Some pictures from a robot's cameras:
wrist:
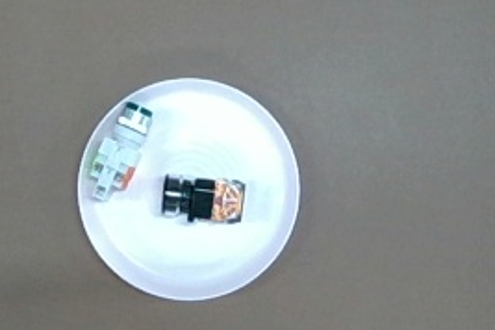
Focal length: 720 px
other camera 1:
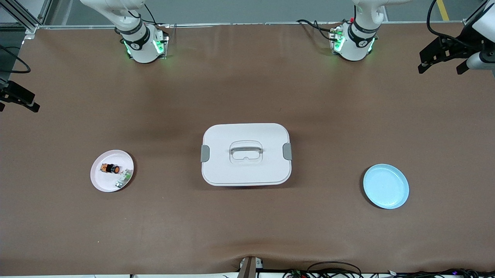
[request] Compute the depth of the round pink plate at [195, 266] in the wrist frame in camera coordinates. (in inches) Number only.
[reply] 24.3
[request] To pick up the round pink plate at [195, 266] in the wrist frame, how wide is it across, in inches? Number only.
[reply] 7.4
